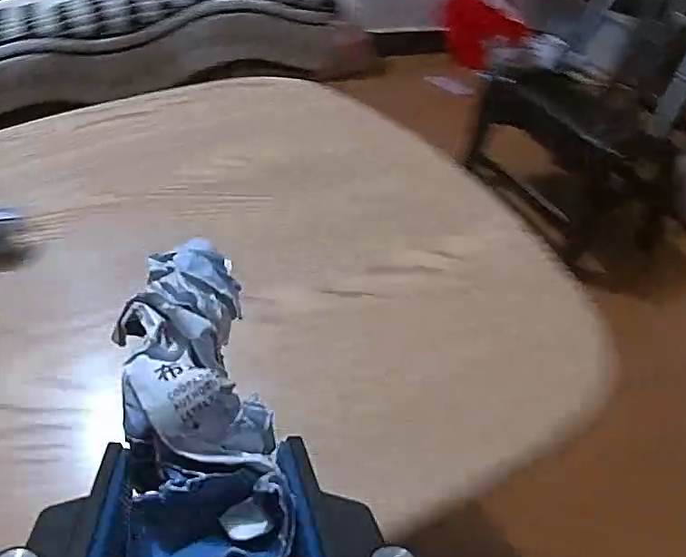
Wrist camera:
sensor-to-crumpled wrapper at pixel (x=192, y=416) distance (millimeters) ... 103
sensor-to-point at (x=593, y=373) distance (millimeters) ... 300
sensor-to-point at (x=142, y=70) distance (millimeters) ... 934
